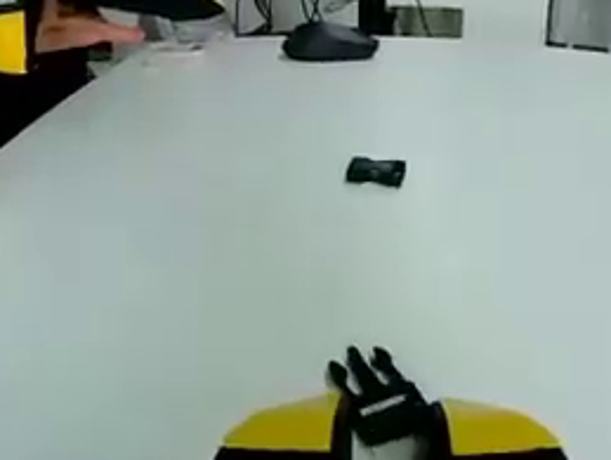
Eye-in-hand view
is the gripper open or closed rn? closed on a part
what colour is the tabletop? The tabletop is white.
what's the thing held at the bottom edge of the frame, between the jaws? black plastic buckle piece with three prongs
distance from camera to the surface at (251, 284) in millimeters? Around 189 mm
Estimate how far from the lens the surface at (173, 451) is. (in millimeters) Around 126 mm
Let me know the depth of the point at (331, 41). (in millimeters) Around 496 mm
